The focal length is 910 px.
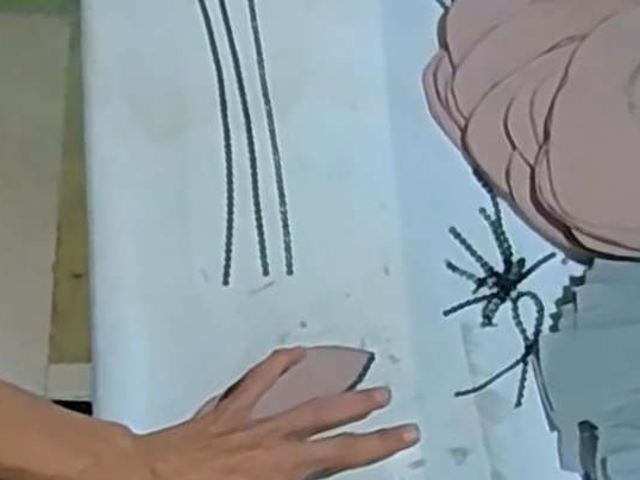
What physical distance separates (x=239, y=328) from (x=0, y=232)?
3.316 feet

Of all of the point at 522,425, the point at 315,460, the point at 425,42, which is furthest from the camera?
the point at 425,42

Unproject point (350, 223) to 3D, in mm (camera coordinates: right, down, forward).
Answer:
(22, -11, 654)

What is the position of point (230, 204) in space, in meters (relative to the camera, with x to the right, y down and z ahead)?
(-0.064, -0.025, 0.652)

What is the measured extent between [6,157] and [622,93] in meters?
1.158

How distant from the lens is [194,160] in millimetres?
658

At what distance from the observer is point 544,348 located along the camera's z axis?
617 mm

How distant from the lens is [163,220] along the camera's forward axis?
0.645 metres

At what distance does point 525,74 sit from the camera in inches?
26.30

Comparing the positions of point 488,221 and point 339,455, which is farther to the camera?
point 488,221

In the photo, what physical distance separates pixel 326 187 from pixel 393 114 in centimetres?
7.5

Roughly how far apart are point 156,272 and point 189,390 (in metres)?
0.085

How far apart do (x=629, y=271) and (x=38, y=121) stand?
46.51 inches

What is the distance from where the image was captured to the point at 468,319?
0.632 meters

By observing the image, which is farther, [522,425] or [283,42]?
[283,42]

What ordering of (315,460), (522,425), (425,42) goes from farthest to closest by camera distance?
(425,42)
(522,425)
(315,460)

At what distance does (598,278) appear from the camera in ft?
1.996

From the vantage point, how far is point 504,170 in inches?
25.75

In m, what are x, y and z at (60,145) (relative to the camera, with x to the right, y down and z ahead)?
(-0.429, -0.156, 1.526)

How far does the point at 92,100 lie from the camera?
0.680m

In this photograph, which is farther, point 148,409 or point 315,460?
point 148,409

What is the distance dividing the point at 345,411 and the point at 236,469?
0.084 metres

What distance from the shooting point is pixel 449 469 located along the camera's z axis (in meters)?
0.605
